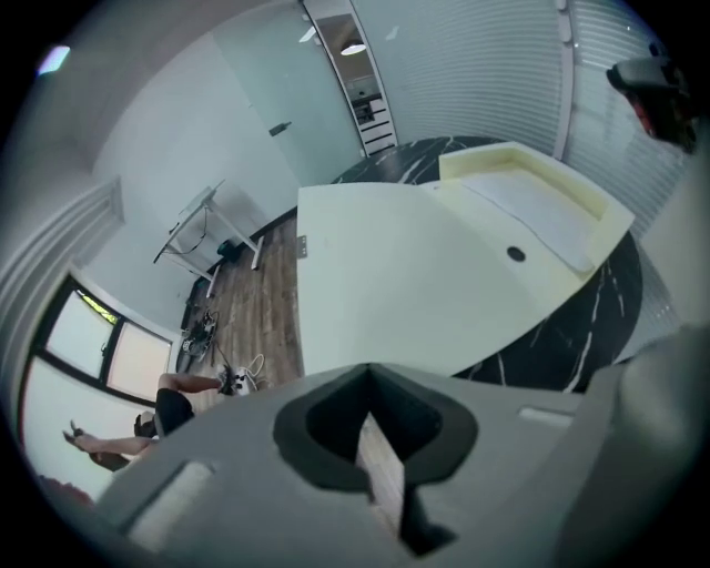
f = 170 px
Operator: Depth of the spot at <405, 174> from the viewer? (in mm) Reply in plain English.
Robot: The spot at <405, 174> has a depth from the camera of 378 millimeters.
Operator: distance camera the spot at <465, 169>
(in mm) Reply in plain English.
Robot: In this image, the depth of the spot at <465, 169> is roughly 271 millimeters.
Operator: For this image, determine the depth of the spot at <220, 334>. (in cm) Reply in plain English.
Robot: The spot at <220, 334> appears at a camera distance of 138 centimeters.
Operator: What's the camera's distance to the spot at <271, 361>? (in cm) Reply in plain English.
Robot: The spot at <271, 361> sits 105 centimeters from the camera.
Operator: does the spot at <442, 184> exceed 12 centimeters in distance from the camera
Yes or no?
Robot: yes
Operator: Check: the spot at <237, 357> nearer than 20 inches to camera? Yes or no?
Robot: no
